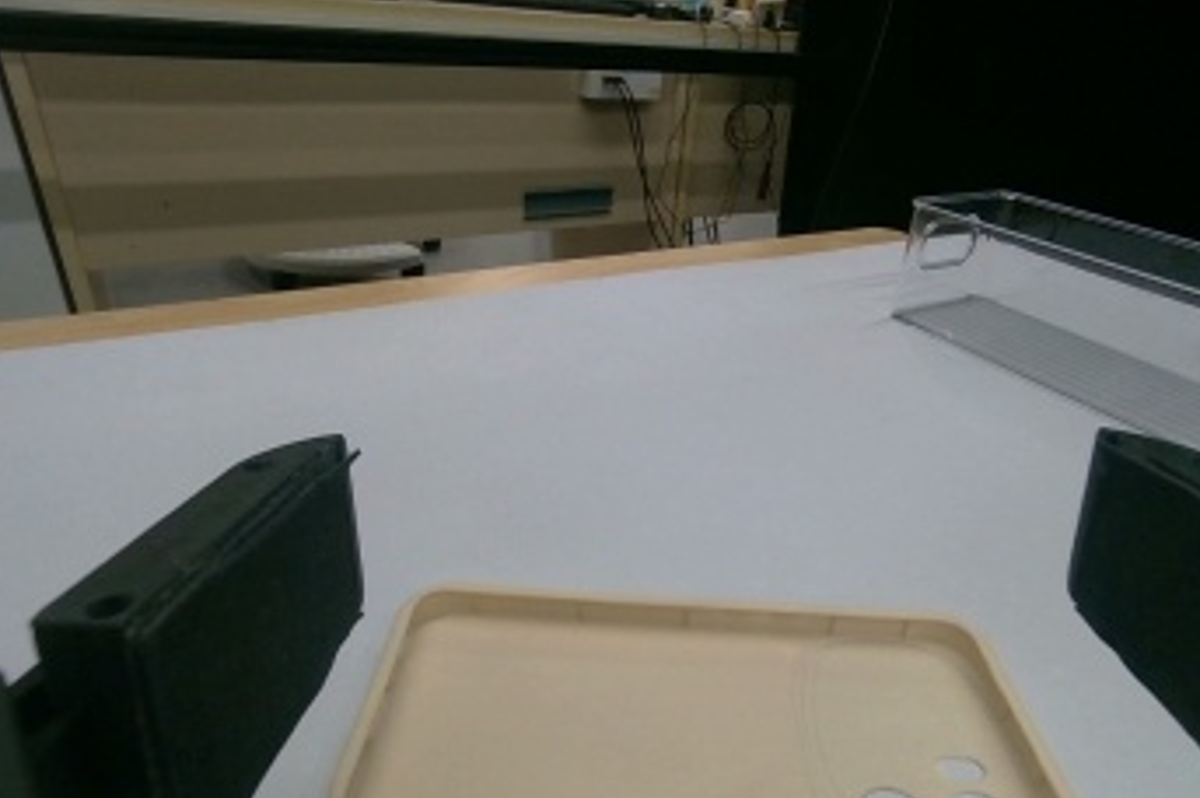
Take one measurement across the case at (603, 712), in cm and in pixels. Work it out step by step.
Real span ≈ 17.4 cm
Opposite edges: (362, 712), (1019, 712)
Apparent span = 1019 - 362 = 657 px
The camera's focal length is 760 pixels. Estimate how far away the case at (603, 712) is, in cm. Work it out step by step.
Depth = focal length * real span / apparent span = 760 * 17.4 / 657 = 20.1 cm
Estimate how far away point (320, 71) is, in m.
1.273
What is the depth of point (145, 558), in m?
0.063
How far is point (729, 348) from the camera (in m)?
0.421
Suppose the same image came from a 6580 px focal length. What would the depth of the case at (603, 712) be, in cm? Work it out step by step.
Depth = focal length * real span / apparent span = 6580 * 17.4 / 657 = 174.3 cm
